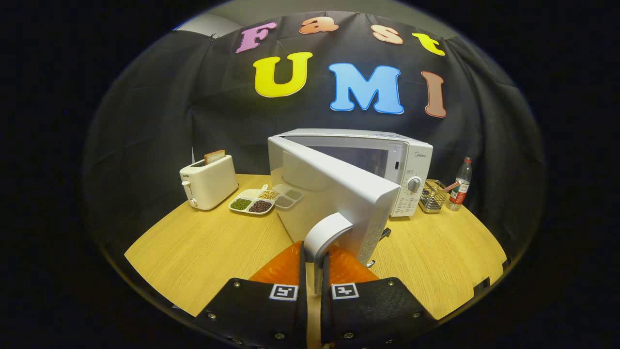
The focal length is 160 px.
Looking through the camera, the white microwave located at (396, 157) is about fourteen inches away.
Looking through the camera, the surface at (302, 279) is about three inches away.
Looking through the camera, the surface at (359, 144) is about thirteen inches away.
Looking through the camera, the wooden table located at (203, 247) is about twelve inches away.
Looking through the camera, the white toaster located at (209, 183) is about eighteen inches away.
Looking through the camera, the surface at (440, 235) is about twelve inches away.
